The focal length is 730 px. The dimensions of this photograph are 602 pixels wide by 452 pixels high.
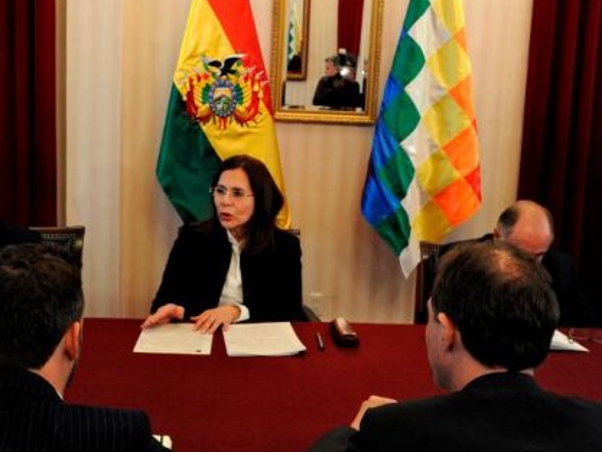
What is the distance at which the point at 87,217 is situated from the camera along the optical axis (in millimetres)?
3443

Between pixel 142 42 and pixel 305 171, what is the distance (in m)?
1.06

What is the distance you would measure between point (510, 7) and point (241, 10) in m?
1.42

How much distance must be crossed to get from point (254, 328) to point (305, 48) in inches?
74.1

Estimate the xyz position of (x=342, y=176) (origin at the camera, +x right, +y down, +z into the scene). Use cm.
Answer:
(21, -26, 387)

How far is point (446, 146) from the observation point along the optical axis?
363 cm

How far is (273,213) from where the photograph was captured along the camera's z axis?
279cm

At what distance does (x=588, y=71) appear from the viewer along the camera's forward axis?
3825 millimetres

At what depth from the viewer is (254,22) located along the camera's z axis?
358cm

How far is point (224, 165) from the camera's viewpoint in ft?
9.01

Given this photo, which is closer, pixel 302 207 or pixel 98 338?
pixel 98 338

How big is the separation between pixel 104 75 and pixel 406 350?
6.52 ft

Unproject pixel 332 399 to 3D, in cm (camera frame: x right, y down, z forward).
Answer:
(7, 41, 174)

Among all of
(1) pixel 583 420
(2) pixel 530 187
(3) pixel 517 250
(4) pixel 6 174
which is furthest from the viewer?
(2) pixel 530 187

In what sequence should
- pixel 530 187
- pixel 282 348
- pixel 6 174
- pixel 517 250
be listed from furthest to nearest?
pixel 530 187, pixel 6 174, pixel 282 348, pixel 517 250

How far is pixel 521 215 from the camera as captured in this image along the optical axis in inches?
105

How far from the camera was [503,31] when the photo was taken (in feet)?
12.8

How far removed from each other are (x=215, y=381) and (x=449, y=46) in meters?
2.37

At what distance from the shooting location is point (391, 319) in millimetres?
4080

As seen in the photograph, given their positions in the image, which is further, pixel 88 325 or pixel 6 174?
pixel 6 174

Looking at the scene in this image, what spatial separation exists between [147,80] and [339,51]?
3.20 ft

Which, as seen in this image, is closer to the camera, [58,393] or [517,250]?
[58,393]

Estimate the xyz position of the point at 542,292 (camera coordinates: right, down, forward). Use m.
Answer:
(0.39, 0.11, 1.24)
